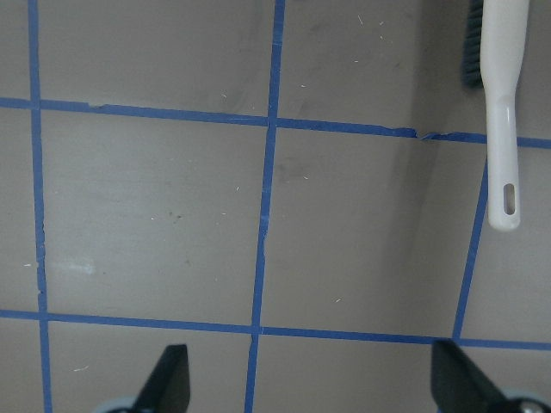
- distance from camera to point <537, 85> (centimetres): 41.4
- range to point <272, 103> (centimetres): 41.4
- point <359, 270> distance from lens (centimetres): 45.5
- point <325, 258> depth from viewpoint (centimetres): 45.1
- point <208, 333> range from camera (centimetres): 46.9
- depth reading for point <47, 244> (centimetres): 44.2
